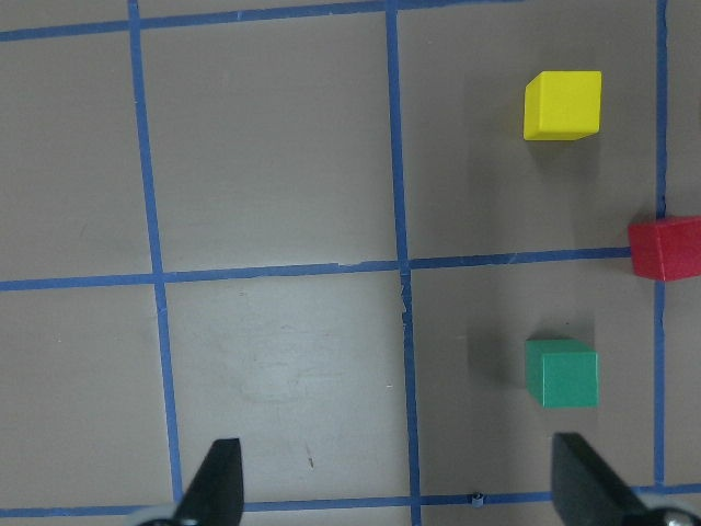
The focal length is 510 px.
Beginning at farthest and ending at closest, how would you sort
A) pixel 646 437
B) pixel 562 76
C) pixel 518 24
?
pixel 646 437, pixel 518 24, pixel 562 76

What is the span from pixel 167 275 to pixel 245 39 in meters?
0.235

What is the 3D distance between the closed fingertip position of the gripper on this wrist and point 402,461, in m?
0.373

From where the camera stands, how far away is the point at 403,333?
1.617ft

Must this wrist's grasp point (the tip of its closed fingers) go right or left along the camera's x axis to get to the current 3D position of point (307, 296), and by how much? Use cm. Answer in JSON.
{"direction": "left", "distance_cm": 5.7}

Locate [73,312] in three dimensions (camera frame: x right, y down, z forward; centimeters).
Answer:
(-27.6, 4.7, 50.1)

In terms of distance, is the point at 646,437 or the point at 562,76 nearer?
the point at 562,76

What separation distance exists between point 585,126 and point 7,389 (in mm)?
601

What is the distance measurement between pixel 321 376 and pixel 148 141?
28.0cm

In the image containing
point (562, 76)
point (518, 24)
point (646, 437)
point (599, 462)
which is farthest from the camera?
point (646, 437)

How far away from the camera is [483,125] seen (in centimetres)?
47.1

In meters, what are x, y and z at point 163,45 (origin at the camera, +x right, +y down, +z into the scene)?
(-0.177, -0.205, 0.473)

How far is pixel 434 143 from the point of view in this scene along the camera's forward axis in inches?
18.68

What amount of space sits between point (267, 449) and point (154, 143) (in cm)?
31.9

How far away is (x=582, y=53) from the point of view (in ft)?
1.517

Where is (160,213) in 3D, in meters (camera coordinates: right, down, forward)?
(-0.186, -0.050, 0.489)

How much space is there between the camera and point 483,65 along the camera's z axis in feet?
1.529

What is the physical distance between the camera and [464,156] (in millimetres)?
475

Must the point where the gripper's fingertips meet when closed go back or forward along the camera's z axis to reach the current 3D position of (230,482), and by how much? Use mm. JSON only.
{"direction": "back", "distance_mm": 27}

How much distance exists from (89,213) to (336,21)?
0.975ft

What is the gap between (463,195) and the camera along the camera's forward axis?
478mm

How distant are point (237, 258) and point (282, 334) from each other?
8.6 cm

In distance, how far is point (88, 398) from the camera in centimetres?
51.0

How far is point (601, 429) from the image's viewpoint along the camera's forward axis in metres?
0.495

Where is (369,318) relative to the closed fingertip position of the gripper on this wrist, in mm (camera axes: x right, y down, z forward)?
(3, -6, 332)

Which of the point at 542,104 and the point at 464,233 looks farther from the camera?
the point at 464,233

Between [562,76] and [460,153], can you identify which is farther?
[460,153]
